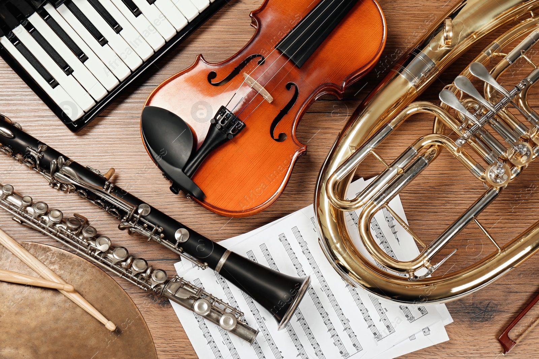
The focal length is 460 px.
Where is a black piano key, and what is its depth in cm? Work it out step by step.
Position in the image: (47, 47)
Edges: (24, 21), (70, 73)
Size in pixels = √((70 − 24)² + (73 − 21)²) = 69 px
Physical size ≈ 8.9 cm
Distance = focal length × physical size ÷ size in pixels = 460 × 8.9 ÷ 69 = 59.3 cm
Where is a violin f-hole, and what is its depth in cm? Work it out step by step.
Position in the image: (284, 113)
Edges: (274, 139), (295, 83)
Size in pixels = √((295 − 274)² + (139 − 83)²) = 60 px
Physical size ≈ 7.7 cm
Distance = focal length × physical size ÷ size in pixels = 460 × 7.7 ÷ 60 = 59.0 cm
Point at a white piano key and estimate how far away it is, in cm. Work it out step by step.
Position in the image: (70, 59)
Edges: (32, 14), (102, 97)
Size in pixels = √((102 − 32)² + (97 − 14)²) = 109 px
Physical size ≈ 13.9 cm
Distance = focal length × physical size ÷ size in pixels = 460 × 13.9 ÷ 109 = 58.7 cm
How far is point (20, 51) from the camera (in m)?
0.573
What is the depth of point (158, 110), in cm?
57.4
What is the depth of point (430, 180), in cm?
64.0
